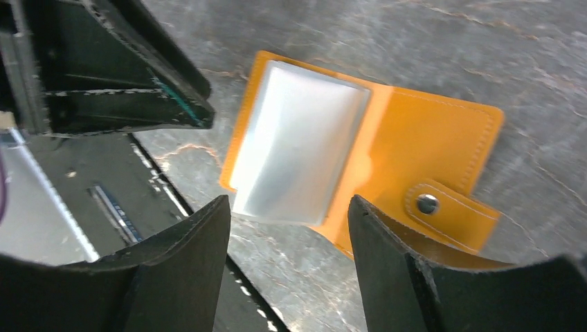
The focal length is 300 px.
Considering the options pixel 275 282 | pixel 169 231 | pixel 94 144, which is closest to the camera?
pixel 169 231

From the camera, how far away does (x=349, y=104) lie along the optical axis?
182 millimetres

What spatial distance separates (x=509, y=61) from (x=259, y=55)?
0.152 meters

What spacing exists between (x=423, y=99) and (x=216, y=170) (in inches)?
6.19

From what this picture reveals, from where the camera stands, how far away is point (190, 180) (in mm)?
248

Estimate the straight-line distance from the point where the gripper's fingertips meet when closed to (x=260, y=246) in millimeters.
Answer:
91

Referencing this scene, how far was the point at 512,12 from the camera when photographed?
6.17 inches

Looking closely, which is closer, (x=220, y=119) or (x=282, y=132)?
(x=282, y=132)

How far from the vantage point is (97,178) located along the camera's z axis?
0.943 ft

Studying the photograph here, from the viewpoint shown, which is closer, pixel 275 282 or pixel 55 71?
pixel 55 71

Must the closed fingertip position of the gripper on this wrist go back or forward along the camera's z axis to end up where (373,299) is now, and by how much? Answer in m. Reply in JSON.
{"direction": "back", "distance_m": 0.045}

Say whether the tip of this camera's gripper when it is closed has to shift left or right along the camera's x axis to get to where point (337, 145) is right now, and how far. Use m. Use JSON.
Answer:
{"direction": "right", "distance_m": 0.030}

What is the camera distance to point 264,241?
0.224m

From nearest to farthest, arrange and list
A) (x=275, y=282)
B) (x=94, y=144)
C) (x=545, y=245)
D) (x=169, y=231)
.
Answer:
(x=169, y=231)
(x=545, y=245)
(x=275, y=282)
(x=94, y=144)

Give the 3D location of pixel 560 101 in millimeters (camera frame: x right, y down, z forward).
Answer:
(137, -34, 152)

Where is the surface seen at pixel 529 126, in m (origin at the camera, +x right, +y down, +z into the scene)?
(0.126, -0.022, 0.158)

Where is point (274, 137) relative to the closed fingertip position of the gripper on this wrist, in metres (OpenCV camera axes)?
(-0.010, -0.036, 0.049)

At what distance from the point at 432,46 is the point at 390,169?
7.7 centimetres

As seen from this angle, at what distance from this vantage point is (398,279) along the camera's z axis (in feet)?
0.264

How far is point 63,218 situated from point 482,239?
0.372 metres

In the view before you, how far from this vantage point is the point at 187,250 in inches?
3.43

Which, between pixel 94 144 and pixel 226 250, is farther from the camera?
pixel 94 144

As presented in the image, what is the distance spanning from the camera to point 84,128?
5.82 inches

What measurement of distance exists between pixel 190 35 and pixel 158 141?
0.092 m

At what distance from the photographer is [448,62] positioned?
17.0 centimetres

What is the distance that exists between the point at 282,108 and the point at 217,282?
0.117 metres

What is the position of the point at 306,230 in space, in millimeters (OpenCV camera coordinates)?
(10, 45, 211)
